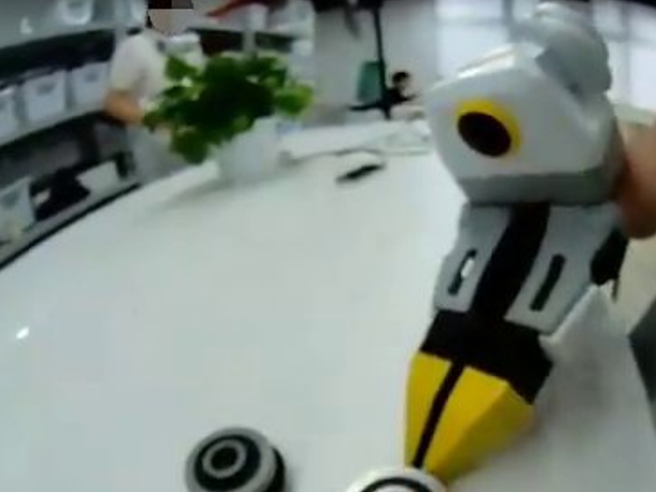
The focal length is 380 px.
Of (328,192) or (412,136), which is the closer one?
(328,192)

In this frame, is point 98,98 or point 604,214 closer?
point 604,214

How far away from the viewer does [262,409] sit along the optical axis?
0.621 feet

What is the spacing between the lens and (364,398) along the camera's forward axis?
0.18 metres

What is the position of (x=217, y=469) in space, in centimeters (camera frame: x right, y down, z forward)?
(-4.9, 8.8, 13.4)

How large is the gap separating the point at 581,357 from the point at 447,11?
5.53m

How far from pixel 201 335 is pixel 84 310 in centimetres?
20.6

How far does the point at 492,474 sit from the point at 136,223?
739mm

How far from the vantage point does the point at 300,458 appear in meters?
0.15

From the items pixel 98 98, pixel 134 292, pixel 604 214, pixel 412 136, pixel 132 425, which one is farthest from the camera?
pixel 98 98

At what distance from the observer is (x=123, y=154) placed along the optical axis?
8.739 feet

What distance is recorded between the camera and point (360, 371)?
0.670 feet

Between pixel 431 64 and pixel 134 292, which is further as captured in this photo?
pixel 431 64

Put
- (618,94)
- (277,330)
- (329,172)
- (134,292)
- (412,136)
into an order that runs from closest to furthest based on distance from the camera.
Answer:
1. (277,330)
2. (134,292)
3. (329,172)
4. (412,136)
5. (618,94)

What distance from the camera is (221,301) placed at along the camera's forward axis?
1.034 ft

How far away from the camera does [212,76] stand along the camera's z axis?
0.72m

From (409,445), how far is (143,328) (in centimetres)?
24.9

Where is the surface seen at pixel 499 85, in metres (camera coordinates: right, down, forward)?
(0.059, -0.061, 0.122)

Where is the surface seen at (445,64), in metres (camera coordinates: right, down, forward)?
(1.441, -2.517, 4.608)

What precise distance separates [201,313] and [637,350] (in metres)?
0.33

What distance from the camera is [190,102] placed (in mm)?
709

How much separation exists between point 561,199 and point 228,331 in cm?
22.8

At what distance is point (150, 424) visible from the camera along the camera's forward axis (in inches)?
7.48
